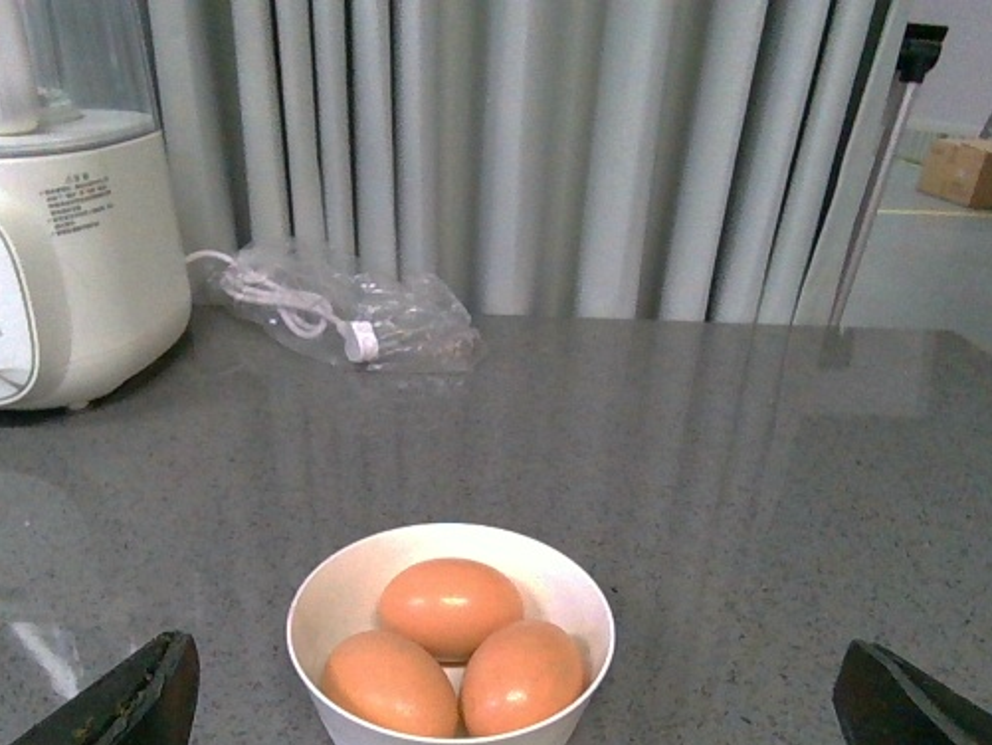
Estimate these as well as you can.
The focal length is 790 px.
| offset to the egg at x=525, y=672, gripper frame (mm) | 20 to the right, 118 down, 123 forward |
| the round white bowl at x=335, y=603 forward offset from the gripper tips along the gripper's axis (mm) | 174 |
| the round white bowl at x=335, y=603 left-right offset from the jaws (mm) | 51 to the left |
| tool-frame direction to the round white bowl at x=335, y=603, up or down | down |
